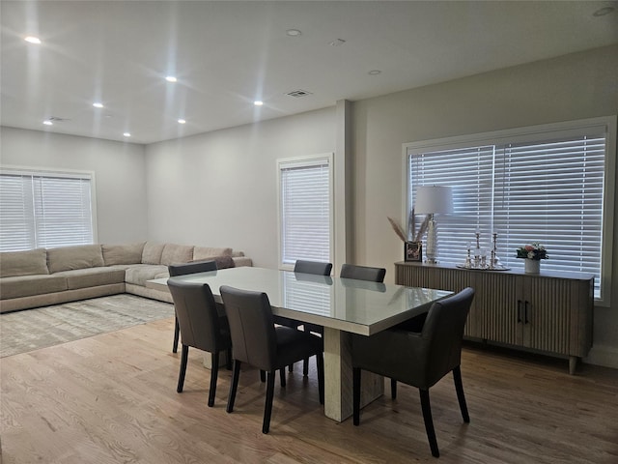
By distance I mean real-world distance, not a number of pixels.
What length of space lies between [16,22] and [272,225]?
3830 mm

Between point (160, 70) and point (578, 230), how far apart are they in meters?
4.13

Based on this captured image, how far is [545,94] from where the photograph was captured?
3693 millimetres

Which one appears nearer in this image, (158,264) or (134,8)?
(134,8)

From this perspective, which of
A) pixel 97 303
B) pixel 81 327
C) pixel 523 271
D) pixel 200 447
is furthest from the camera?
pixel 97 303

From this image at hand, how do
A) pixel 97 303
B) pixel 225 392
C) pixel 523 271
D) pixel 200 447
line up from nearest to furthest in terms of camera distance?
pixel 200 447 → pixel 225 392 → pixel 523 271 → pixel 97 303

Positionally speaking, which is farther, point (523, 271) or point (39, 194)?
point (39, 194)

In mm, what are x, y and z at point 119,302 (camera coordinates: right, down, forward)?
(-2917, 1076, 6207)

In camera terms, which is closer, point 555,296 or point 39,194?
point 555,296

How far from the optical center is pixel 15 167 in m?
6.41

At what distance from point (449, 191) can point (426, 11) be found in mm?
1792

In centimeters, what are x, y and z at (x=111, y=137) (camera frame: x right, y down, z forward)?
(-358, -171, 733)

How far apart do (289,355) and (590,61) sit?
351 cm

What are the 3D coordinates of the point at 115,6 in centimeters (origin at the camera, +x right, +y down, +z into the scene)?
(-128, -150, 268)

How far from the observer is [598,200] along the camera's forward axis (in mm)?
3486

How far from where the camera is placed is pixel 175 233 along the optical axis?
7656 mm

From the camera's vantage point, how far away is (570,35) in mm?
3162

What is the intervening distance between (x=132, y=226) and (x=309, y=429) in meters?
6.57

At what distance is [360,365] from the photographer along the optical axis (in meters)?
2.54

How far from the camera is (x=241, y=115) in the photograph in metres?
5.72

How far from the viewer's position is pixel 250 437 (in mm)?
2459

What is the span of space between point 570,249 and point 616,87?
1.41 metres

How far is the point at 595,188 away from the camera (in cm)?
350
